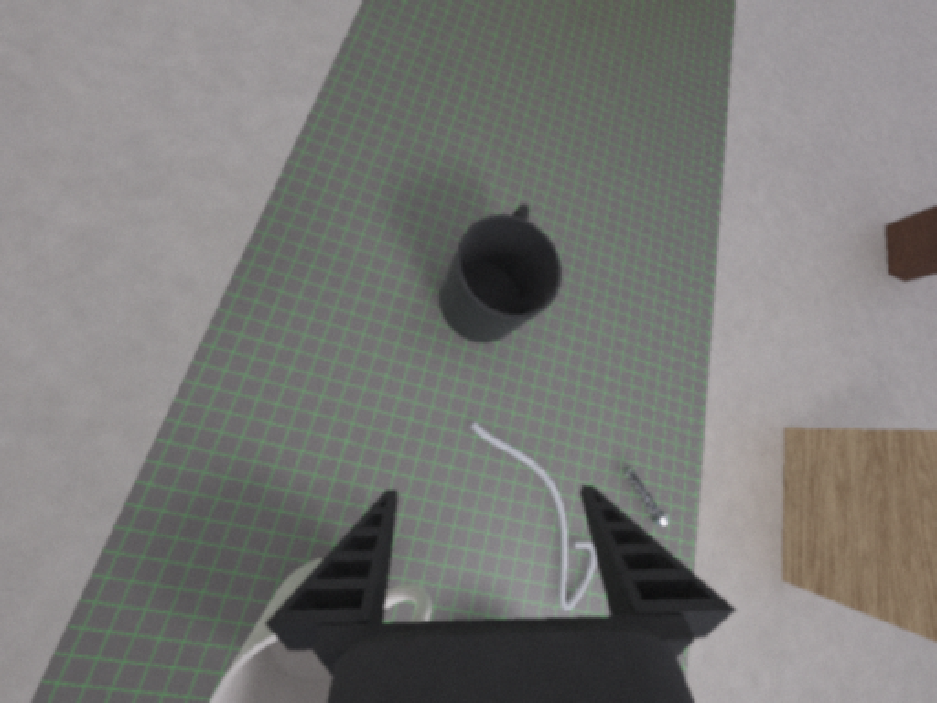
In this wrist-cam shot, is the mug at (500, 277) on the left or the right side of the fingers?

Right.

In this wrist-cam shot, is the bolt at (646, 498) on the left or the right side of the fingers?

Right.

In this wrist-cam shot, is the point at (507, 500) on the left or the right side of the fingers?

Right.

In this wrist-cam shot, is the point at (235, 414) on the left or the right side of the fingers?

Left.

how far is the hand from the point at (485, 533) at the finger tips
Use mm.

216 mm.

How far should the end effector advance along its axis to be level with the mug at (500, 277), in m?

0.266 m.

